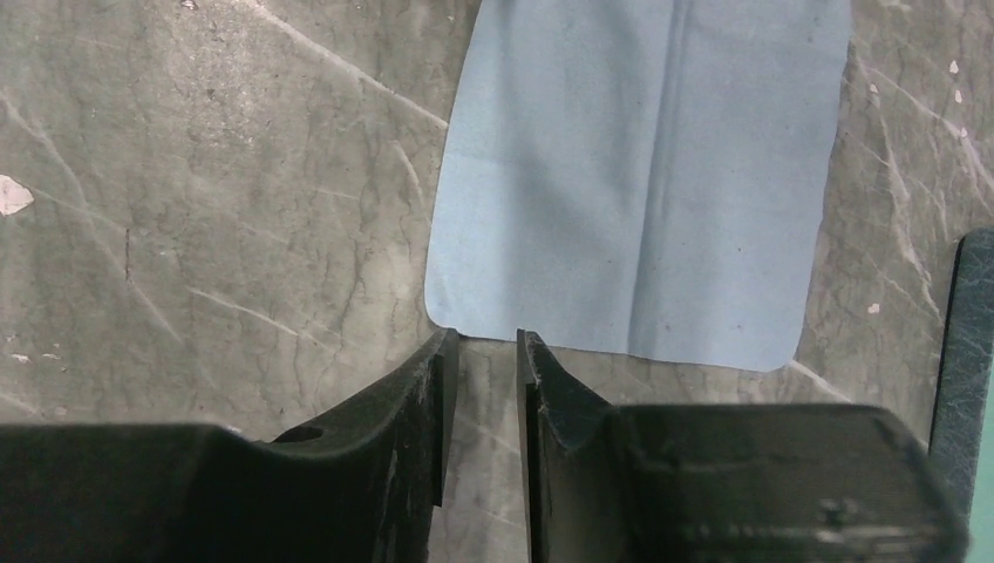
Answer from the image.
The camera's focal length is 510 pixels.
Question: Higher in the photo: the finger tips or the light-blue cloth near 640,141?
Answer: the light-blue cloth near 640,141

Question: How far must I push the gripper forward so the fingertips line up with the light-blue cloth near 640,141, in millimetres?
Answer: 58 millimetres

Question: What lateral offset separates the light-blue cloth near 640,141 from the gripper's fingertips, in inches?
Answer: right by 1.9 inches

